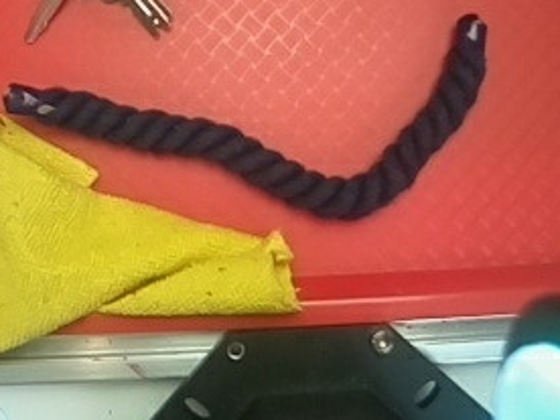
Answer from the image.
Find the yellow cloth. Give the pixel, then the depth in centimeters. Not visible? Then just say 'can't see it'. (61, 252), 25.8 centimetres
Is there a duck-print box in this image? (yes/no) No.
Is point (512, 33) in excess of 10 centimetres from the lens? (yes/no) Yes.
